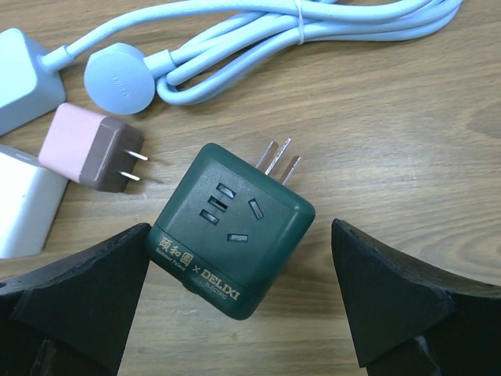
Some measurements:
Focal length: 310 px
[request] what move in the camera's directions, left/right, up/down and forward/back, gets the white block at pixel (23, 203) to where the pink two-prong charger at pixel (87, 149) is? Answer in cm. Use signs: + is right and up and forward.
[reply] (+3.7, +3.0, -0.2)
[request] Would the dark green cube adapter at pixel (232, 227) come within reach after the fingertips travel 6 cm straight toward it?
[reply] Yes.
